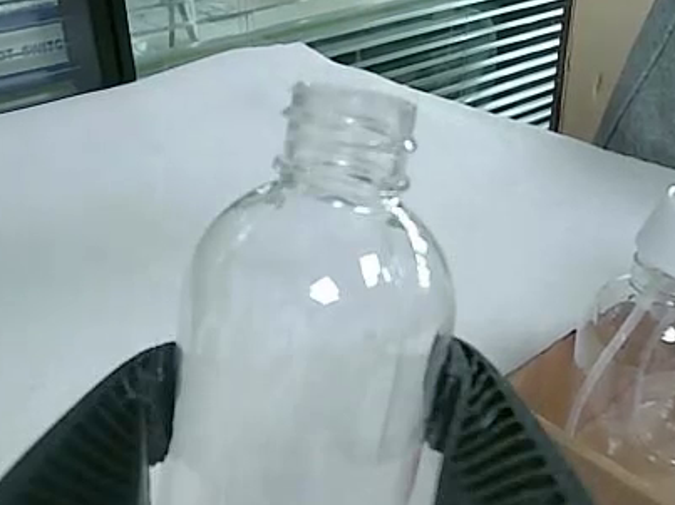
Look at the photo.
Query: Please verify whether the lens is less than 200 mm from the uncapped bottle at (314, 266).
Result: yes
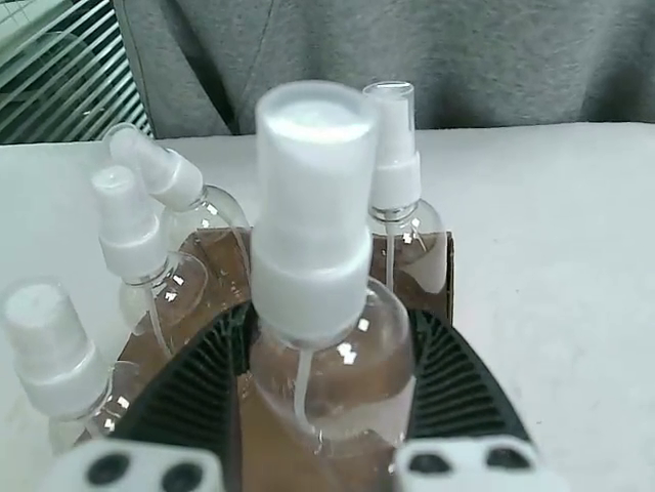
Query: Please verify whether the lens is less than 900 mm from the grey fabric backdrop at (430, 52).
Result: yes
